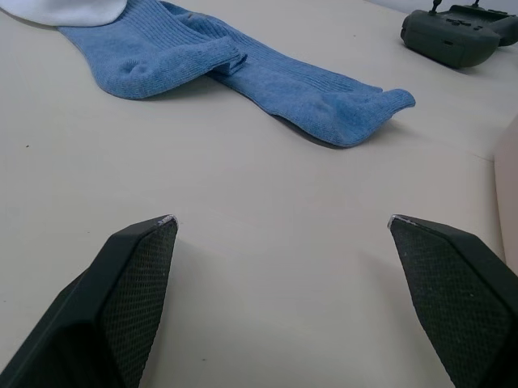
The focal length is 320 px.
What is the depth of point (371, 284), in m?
0.11
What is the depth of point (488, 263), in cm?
6.5
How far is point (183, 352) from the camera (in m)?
0.09
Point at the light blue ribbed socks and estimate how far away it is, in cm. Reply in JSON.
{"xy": [235, 69], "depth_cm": 21.2}
